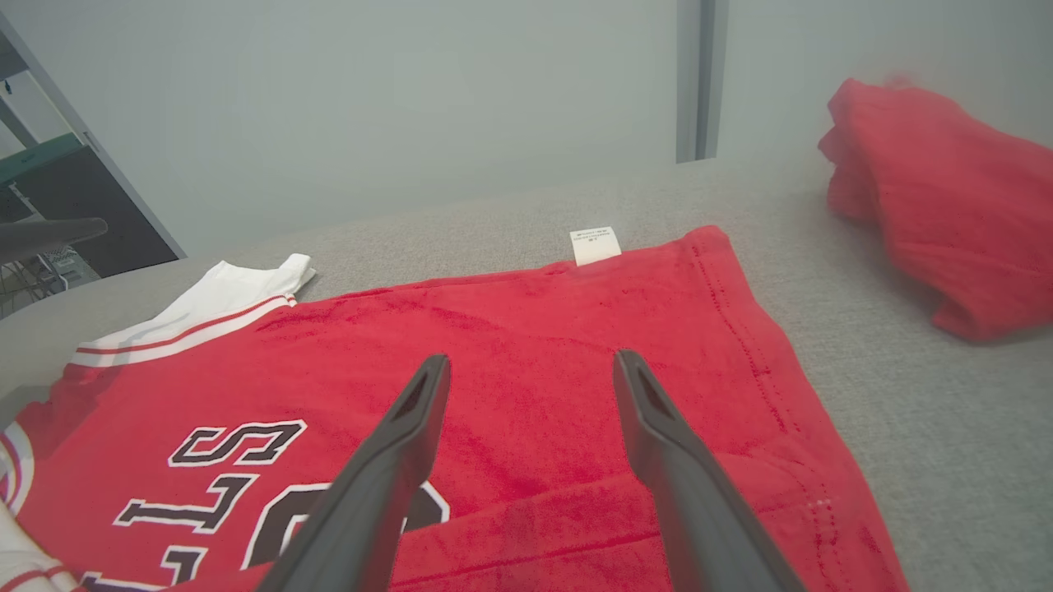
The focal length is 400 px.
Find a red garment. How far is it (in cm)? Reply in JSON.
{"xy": [941, 179], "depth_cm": 16.9}
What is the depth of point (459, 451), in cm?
16.3
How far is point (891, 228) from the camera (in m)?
0.179
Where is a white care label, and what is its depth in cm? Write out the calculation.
Position in the image: (594, 241)
Edges: (573, 249), (616, 238)
Size in pixels = sqrt((616 - 573)^2 + (249 - 238)^2) = 44 px
True size: about 2.6 cm
Depth = focal length * true size / size in pixels = 400 * 2.6 / 44 = 23.6 cm
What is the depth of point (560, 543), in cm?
12.7
